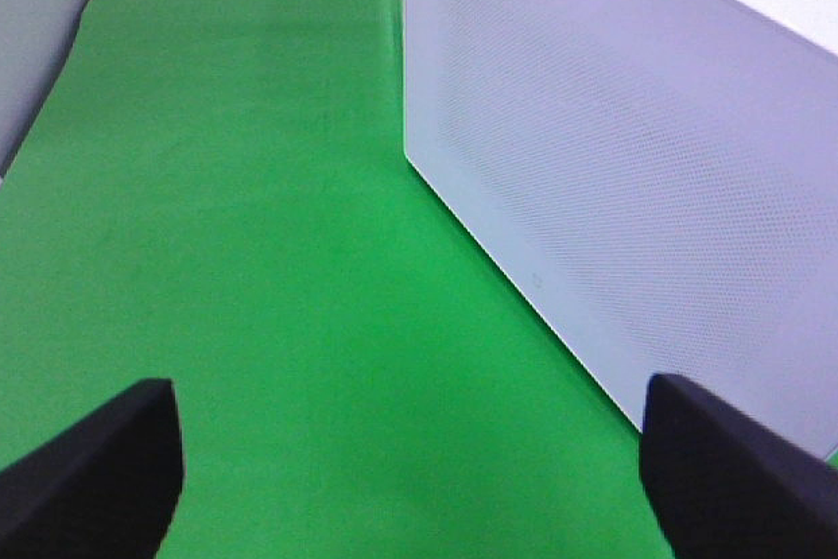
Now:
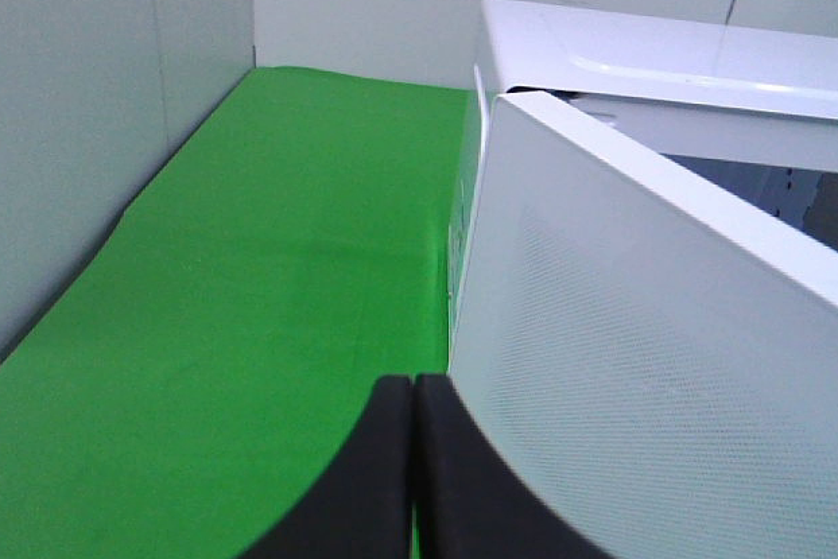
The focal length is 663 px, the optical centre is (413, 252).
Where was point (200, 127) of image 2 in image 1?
out of view
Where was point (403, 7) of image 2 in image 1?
out of view
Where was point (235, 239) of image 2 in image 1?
[194, 27]
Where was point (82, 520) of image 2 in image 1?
[119, 266]
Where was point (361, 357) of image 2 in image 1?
[331, 118]
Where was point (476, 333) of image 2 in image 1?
[419, 64]
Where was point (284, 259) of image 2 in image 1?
[246, 41]
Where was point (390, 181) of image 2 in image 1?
out of view
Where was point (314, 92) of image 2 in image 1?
out of view
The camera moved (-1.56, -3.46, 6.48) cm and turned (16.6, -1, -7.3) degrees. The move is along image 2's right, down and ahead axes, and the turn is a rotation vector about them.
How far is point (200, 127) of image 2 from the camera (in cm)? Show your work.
In image 1: out of view, so can't triangulate
Depth by eye: about 79.8 cm
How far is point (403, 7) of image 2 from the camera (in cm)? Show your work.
In image 1: out of view, so can't triangulate
Depth by eye: about 93.5 cm
